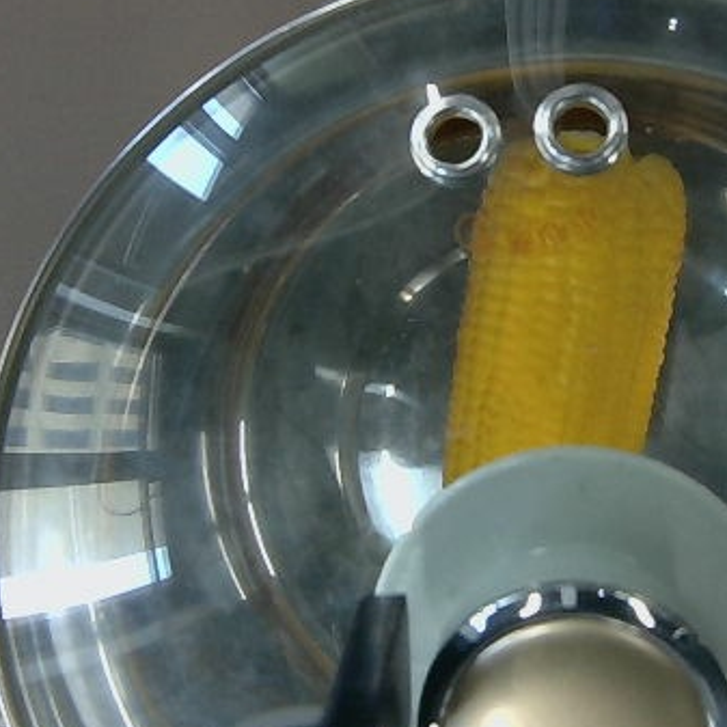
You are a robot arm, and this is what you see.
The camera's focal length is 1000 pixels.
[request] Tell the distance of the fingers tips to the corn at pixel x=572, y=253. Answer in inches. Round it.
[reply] 4
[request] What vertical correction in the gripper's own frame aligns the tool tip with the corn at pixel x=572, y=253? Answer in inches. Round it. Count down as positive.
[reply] -2
